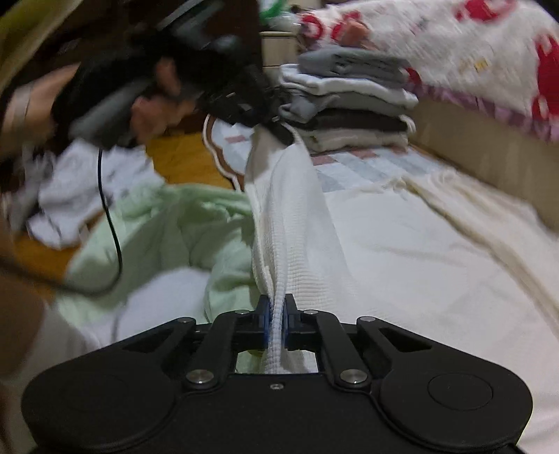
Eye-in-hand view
(1) What is the depth value of the surface at 332,405? Tell me briefly.
Solution: Roughly 0.047 m from the viewpoint.
(2) The surface at 395,153 and the surface at 324,343: which of them is farther from the lens? Tell me briefly.
Solution: Probably the surface at 395,153.
(3) camera to the surface at 361,153 distance pls
Tell me briefly.
Solution: Depth: 0.585 m.
